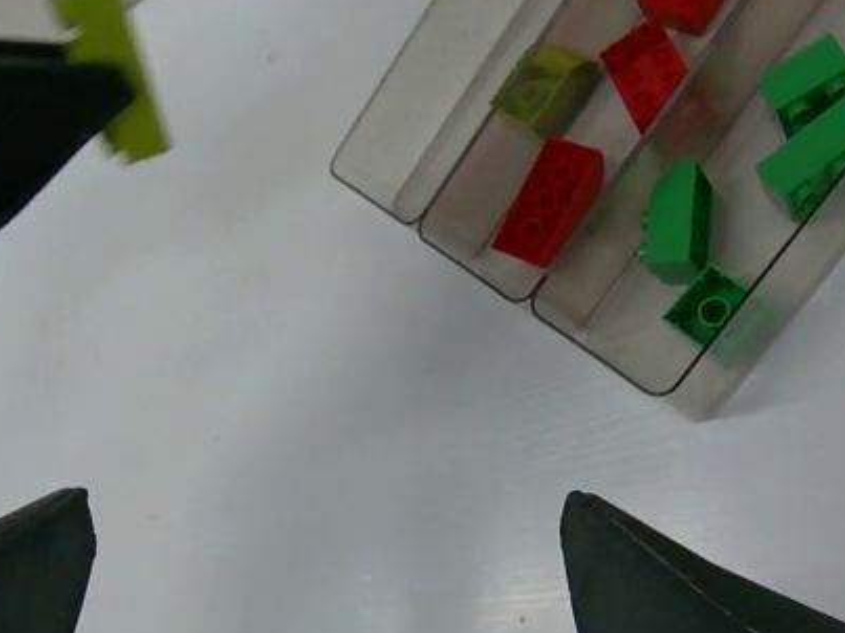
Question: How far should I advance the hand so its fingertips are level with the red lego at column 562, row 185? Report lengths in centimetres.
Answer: About 26.5 cm

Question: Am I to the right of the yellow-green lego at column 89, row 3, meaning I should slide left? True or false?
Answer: True

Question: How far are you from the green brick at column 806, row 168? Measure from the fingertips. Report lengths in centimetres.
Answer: About 28.8 cm

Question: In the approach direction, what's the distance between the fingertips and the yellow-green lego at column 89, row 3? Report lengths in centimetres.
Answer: About 21.5 cm

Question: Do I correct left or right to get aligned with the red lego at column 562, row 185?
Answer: Right

